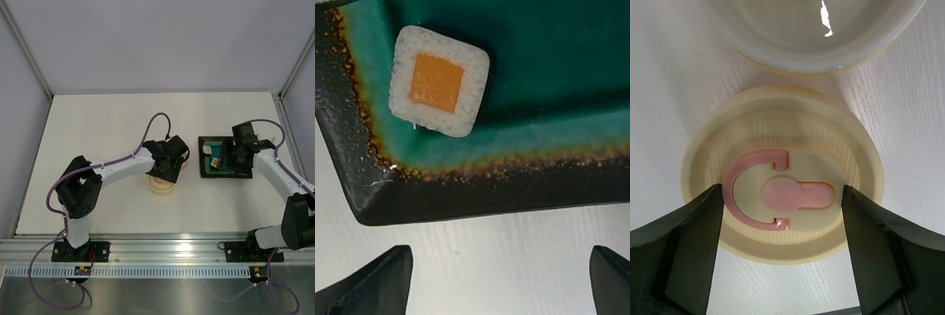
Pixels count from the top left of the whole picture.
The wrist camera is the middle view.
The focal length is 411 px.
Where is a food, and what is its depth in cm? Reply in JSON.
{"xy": [440, 82], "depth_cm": 17.2}
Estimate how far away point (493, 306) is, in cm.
26.0
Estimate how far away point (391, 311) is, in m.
0.123
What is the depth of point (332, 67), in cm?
18.9
